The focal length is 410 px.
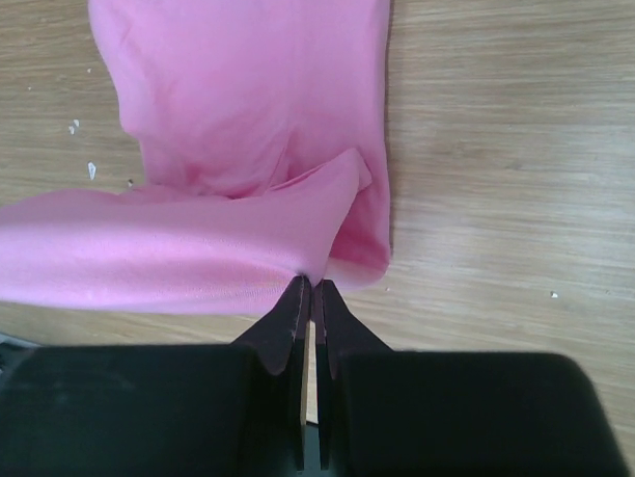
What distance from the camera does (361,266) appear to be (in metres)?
0.299

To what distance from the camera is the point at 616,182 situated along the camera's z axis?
0.237 m

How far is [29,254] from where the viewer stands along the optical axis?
0.186m

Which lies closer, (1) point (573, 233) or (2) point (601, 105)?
(2) point (601, 105)

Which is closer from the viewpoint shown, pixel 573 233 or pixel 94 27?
pixel 573 233

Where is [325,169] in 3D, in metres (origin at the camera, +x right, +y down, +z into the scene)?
(0.005, -0.047, 0.279)

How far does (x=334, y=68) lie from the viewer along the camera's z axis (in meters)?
0.270

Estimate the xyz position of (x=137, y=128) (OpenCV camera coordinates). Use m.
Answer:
(-0.149, -0.091, 0.335)

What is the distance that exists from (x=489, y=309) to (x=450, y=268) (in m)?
0.040

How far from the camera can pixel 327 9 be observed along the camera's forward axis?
0.260 m

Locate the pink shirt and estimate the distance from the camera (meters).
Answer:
(247, 82), 0.294 meters

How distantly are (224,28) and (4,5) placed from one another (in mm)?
240

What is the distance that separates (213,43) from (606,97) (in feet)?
0.842

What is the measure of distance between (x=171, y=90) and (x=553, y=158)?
276mm

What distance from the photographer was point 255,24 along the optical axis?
0.278 metres

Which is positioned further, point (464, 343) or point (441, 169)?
point (464, 343)

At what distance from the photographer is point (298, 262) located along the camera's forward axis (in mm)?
145

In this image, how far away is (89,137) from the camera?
377mm
